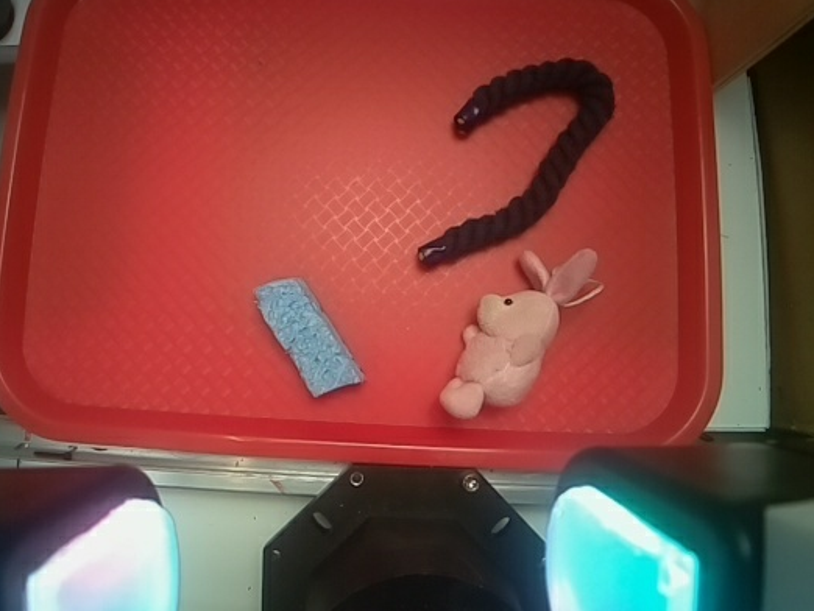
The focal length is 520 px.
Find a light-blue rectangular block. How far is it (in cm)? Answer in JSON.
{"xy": [307, 335], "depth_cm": 26.8}
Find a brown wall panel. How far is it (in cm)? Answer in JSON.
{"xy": [808, 236], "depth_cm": 26.9}
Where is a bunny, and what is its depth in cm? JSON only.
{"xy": [515, 335], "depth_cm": 25.8}
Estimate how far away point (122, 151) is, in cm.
29.8
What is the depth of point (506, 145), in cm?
29.9
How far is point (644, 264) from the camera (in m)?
0.293
